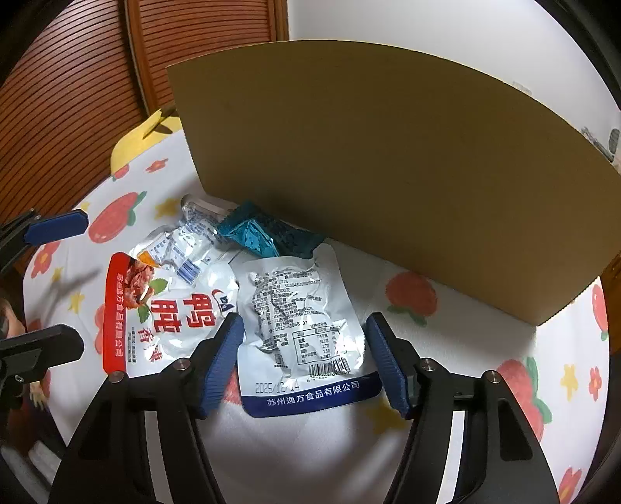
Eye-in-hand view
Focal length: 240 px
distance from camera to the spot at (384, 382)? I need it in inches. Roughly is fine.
Roughly 3 in.
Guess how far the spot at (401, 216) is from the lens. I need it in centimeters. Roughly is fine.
The depth is 12 cm.
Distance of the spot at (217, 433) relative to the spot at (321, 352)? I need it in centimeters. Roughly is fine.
About 7 cm.
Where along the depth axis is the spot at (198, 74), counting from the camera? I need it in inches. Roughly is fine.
The spot at (198, 74) sits about 4 in away.
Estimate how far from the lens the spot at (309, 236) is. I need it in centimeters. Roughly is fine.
The spot at (309, 236) sits about 15 cm away.
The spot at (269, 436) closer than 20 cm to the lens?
yes
